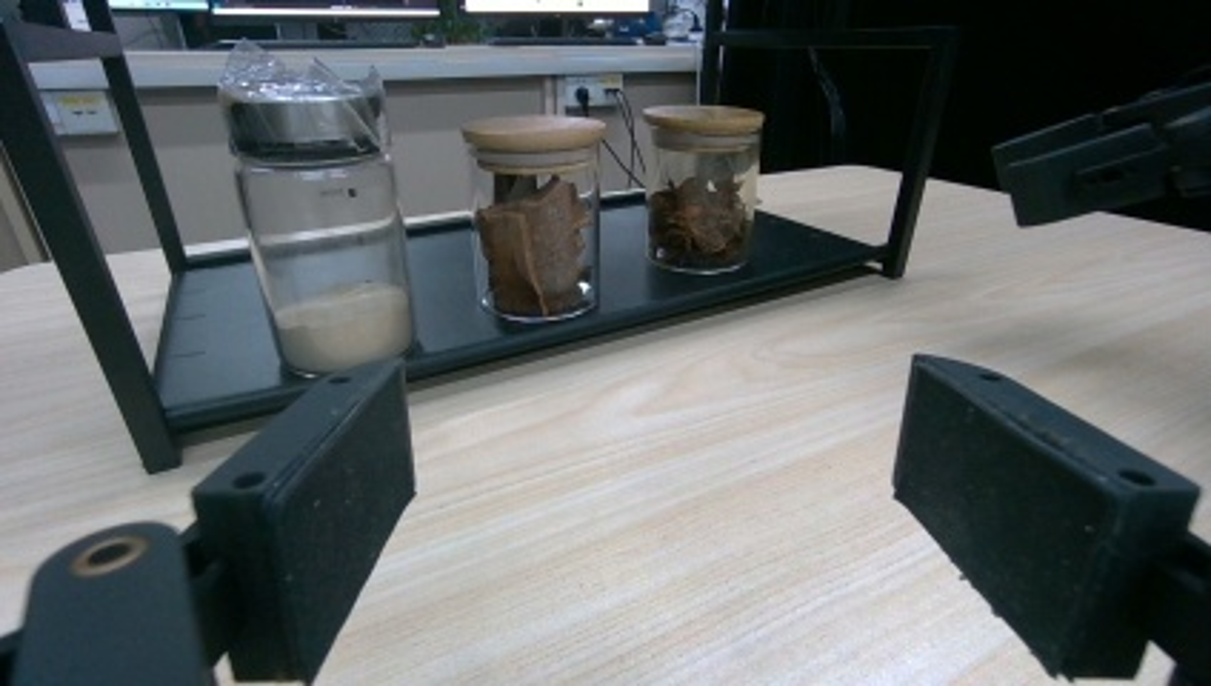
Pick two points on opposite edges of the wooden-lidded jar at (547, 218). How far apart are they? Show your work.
Real size ≈ 5.8 cm
Edges: (475, 218), (598, 218)
Size in pixels = 598 − 475 = 123 px
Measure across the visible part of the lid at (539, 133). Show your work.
Real size ≈ 6.2 cm
Edges: (464, 138), (603, 129)
Size in pixels = √((603 − 464)² + (138 − 129)²) = 139 px
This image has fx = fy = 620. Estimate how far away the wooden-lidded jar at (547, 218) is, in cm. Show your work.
Distance from the camera = focal length × real size / size in pixels = 620 × 5.8 / 123 = 29.2 cm
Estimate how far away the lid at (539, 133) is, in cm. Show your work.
Distance from the camera = focal length × real size / size in pixels = 620 × 6.2 / 139 = 27.7 cm
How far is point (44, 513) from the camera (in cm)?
19.5
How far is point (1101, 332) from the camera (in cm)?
31.4
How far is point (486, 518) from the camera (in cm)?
19.3
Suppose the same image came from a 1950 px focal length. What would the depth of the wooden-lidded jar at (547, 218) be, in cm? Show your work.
Distance from the camera = focal length × real size / size in pixels = 1950 × 5.8 / 123 = 92.0 cm
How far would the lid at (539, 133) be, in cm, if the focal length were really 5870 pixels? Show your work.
Distance from the camera = focal length × real size / size in pixels = 5870 × 6.2 / 139 = 261.8 cm
